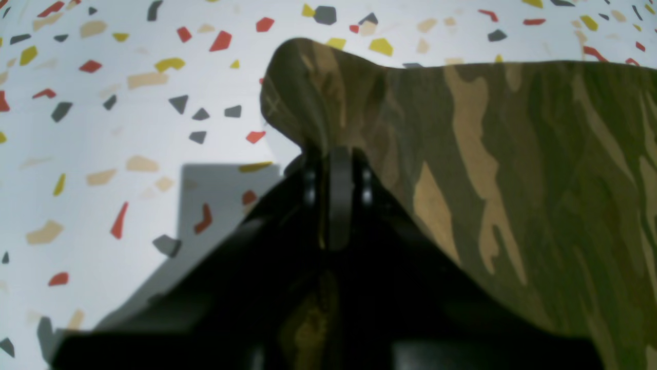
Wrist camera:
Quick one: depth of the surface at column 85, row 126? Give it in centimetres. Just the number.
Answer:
11.1
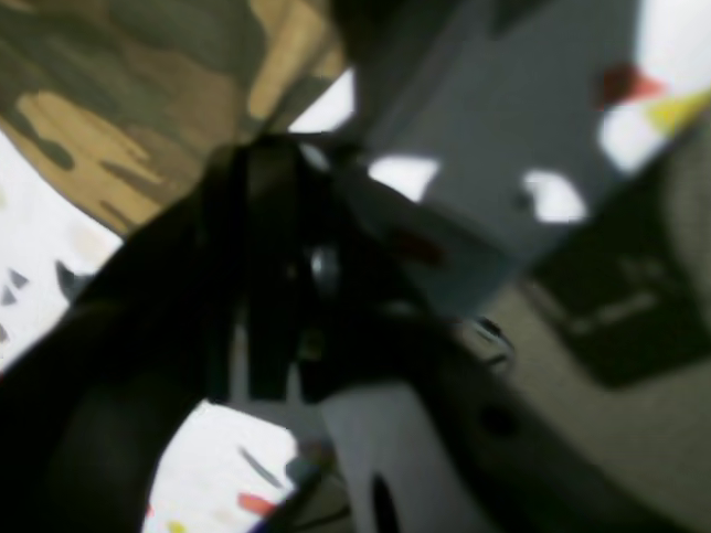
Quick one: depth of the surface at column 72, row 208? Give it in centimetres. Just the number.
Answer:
13.7
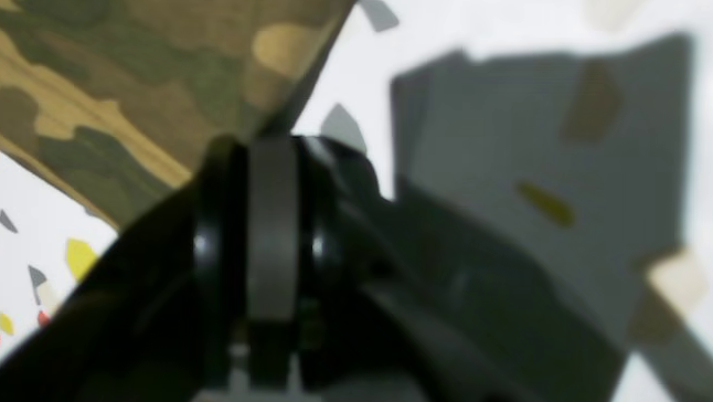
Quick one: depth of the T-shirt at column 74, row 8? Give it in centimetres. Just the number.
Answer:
13.2
